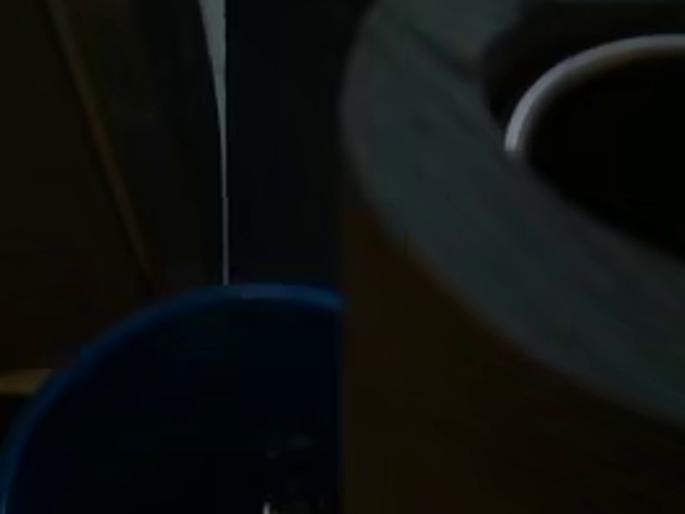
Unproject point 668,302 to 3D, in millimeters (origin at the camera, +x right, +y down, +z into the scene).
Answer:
(13, 2, 42)

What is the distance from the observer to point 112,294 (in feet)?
3.040

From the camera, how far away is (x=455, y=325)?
1.71 inches

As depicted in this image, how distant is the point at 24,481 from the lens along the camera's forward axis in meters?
0.630

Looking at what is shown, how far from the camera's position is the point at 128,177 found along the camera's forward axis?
2.719 feet

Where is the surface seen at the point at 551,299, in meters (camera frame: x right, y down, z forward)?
(0.008, 0.002, 0.042)

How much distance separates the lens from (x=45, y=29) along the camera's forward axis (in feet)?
2.373

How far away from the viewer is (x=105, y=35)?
734 mm

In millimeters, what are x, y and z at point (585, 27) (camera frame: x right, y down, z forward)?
(13, -13, 59)

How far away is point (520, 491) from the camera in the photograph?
4.6 cm

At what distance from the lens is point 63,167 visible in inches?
32.09

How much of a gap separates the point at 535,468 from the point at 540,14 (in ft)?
0.085

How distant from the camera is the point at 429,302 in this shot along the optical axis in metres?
0.044
